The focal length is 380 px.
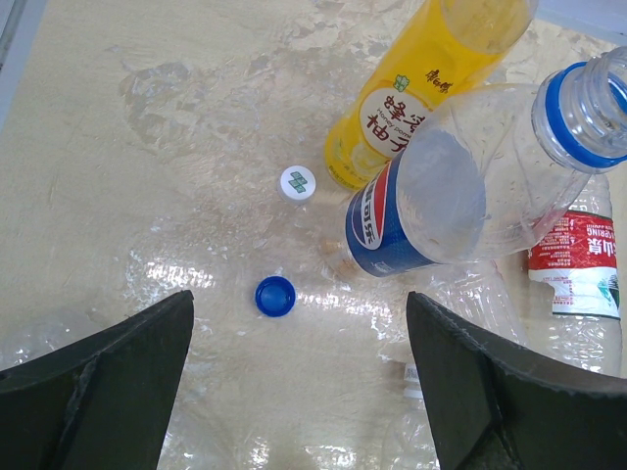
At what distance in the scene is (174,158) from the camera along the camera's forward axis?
298 millimetres

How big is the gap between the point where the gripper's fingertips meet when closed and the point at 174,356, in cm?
4.8

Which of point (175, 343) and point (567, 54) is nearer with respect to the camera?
point (175, 343)

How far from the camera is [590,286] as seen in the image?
289 mm

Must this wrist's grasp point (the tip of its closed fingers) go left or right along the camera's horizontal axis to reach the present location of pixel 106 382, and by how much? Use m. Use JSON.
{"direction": "left", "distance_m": 0.041}

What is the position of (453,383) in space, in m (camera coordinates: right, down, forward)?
(0.035, 0.038, 0.099)

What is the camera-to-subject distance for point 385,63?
0.204m

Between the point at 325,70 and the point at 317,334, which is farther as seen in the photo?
the point at 325,70

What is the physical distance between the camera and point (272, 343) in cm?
28.8

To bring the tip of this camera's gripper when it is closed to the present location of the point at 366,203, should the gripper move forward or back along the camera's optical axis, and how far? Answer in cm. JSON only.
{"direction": "forward", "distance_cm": 6.8}

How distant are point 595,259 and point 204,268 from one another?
301 millimetres

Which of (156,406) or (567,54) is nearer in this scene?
(156,406)

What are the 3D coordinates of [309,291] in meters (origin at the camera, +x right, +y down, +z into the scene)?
(-0.008, 0.042, 0.301)

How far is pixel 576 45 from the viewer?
416mm

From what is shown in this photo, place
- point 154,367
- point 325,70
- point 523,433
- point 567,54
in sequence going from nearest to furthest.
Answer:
point 523,433 → point 154,367 → point 325,70 → point 567,54

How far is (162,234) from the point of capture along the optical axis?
0.286 m

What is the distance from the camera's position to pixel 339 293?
30.6 cm

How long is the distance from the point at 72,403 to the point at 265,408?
0.223 m

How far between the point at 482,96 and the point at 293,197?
7.26 inches

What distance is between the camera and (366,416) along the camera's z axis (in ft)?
0.958

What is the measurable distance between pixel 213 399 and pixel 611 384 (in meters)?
0.260

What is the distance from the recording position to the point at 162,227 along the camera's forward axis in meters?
0.286

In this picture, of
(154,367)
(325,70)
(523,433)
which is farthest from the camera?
(325,70)

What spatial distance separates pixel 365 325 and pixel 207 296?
4.94 inches

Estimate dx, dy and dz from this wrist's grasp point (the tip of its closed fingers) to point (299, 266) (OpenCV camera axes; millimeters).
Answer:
(-8, -2, 155)

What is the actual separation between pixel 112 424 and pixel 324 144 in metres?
0.270

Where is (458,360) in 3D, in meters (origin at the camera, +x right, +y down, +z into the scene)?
(0.035, 0.031, 0.094)
